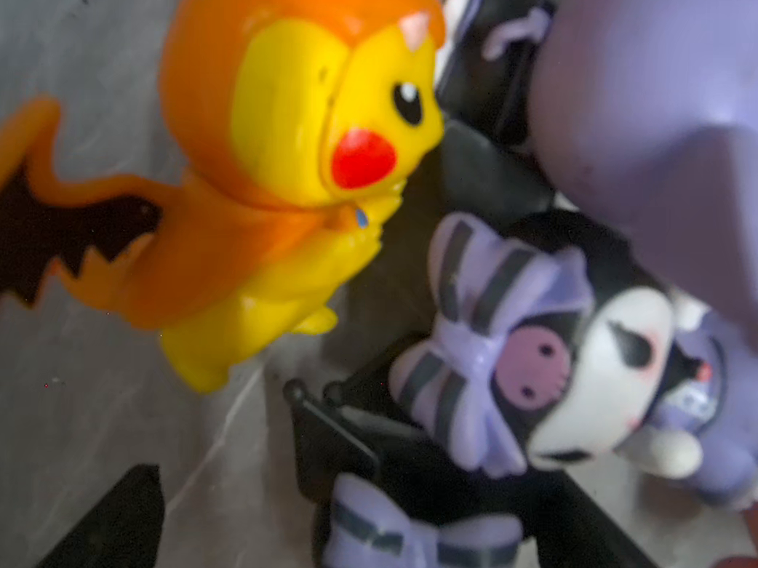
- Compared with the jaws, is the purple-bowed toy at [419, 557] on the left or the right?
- right
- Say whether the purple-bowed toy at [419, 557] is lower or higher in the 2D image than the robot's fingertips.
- lower
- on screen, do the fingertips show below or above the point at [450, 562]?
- above
